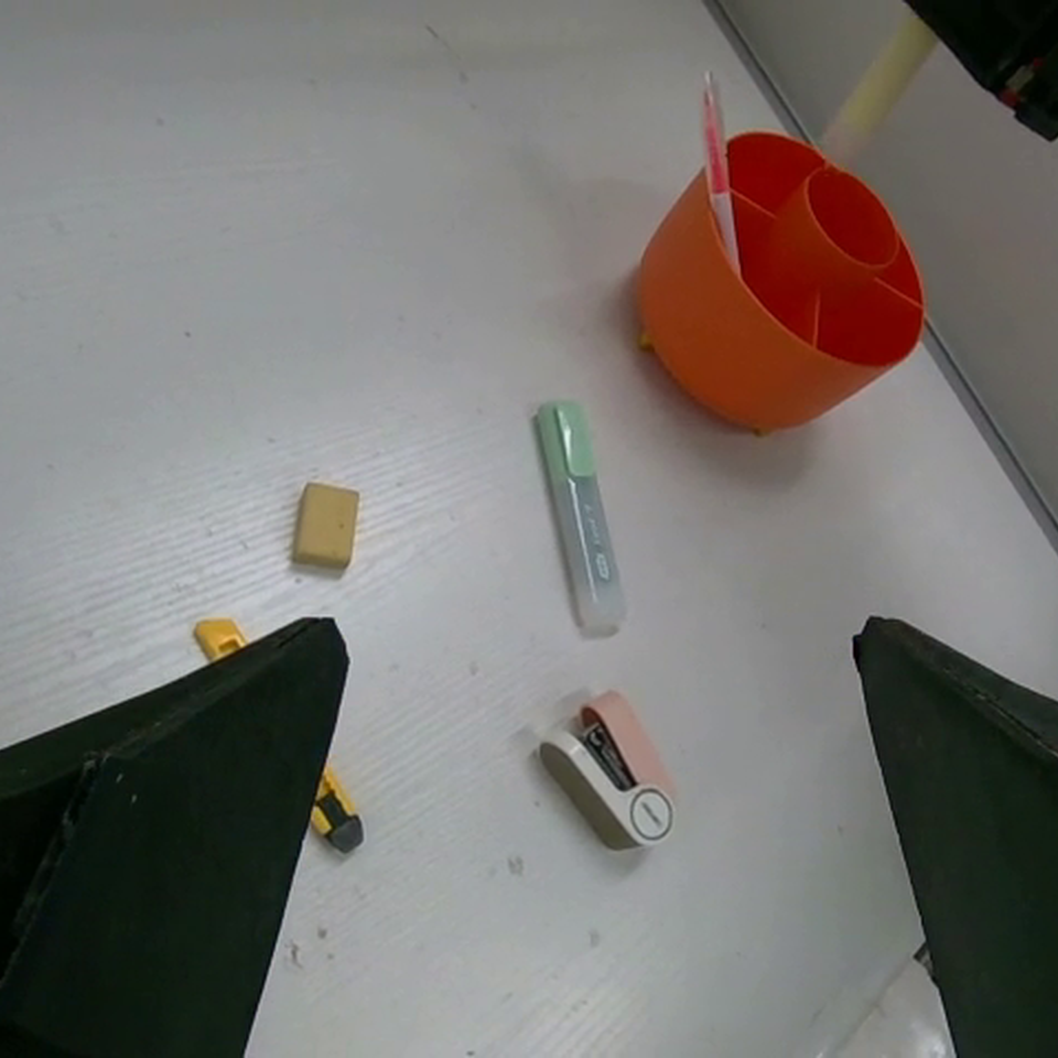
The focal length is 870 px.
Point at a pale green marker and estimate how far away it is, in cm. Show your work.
Position in the image: (563, 424)
Edge pixels: (556, 401), (605, 634)
Span in pixels = √((605 - 556)² + (634 - 401)²) = 238 px
Physical span ≈ 11.8 cm
Depth = focal length × physical span / span in pixels = 870 × 11.8 / 238 = 43.1 cm
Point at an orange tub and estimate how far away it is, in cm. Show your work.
Position in the image: (772, 342)
Edge pixels: (682, 385), (872, 195)
Span in pixels = √((872 - 682)² + (385 - 195)²) = 269 px
Physical span ≈ 14.2 cm
Depth = focal length × physical span / span in pixels = 870 × 14.2 / 269 = 45.9 cm
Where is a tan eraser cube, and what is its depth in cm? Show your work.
Position in the image: (327, 519)
Edge pixels: (320, 566), (332, 485)
Span in pixels = √((332 - 320)² + (566 - 485)²) = 82 px
Physical span ≈ 3.5 cm
Depth = focal length × physical span / span in pixels = 870 × 3.5 / 82 = 37.1 cm
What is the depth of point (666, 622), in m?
0.438
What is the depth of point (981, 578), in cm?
57.9
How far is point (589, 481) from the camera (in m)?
0.427
